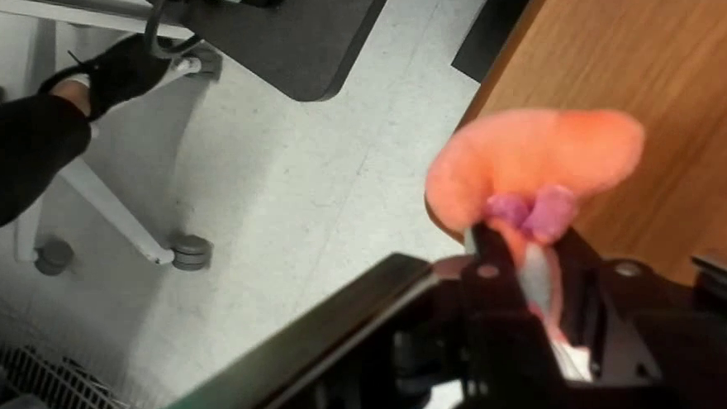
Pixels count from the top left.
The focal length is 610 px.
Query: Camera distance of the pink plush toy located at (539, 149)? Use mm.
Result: Close to 164 millimeters.
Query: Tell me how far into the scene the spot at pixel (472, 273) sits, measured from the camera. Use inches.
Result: 5.0 inches, roughly.
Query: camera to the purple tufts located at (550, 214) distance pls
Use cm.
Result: I'd say 15.3 centimeters.
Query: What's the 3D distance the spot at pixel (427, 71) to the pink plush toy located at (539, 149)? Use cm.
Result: Approximately 84.5 centimeters.
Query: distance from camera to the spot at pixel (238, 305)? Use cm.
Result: About 123.8 centimeters.
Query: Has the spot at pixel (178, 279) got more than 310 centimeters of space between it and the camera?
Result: No
